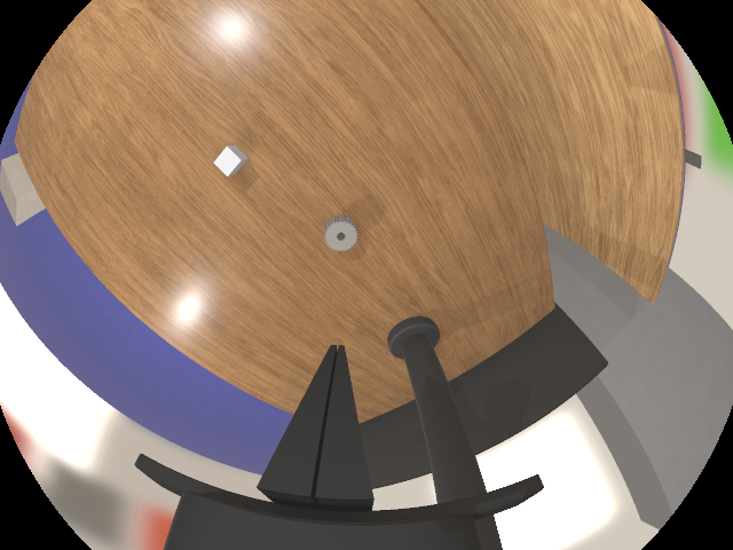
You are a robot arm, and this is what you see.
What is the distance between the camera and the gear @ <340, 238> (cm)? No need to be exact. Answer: about 28 centimeters
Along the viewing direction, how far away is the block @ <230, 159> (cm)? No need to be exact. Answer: about 20 centimeters
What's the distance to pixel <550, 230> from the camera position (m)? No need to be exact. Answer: about 0.98 meters
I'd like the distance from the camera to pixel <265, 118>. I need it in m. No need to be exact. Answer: about 0.20 meters
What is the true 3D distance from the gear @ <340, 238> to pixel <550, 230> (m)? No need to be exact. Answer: about 1.21 meters
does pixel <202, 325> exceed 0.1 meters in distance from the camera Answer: yes
